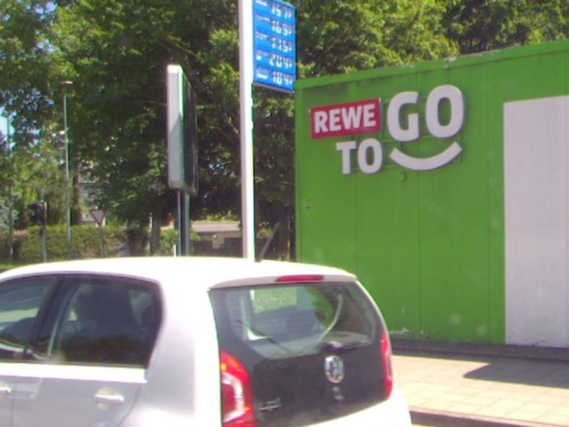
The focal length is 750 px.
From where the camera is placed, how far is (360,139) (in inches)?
441

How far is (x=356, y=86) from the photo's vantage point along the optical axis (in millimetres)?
11284

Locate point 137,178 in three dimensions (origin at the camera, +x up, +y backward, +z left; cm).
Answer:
(102, -2501, 443)

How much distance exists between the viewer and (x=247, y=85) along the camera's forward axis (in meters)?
16.1

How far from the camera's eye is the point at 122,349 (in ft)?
13.4

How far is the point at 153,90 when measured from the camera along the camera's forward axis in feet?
84.0

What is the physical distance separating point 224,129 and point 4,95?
17746 mm

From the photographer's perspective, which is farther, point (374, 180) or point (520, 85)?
point (374, 180)

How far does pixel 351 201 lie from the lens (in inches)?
445

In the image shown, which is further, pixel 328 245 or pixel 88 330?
pixel 328 245

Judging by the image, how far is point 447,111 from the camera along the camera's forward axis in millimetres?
10196

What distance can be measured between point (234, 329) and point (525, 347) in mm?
6758

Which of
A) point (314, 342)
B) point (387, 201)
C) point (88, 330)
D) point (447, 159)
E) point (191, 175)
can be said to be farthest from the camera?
point (191, 175)

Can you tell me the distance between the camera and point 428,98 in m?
10.4

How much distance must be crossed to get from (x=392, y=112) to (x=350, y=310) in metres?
6.81

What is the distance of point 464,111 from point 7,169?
139ft

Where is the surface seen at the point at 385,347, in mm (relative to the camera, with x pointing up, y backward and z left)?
(-706, -4094, -557)

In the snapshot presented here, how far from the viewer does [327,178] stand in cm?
1161

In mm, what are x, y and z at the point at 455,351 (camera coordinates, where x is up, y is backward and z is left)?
(-1697, -9431, -2186)

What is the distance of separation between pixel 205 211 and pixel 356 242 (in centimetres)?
1840

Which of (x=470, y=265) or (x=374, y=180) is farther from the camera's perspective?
(x=374, y=180)

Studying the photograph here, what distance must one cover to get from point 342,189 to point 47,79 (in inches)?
1346

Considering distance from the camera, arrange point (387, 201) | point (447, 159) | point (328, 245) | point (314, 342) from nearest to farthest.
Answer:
point (314, 342)
point (447, 159)
point (387, 201)
point (328, 245)
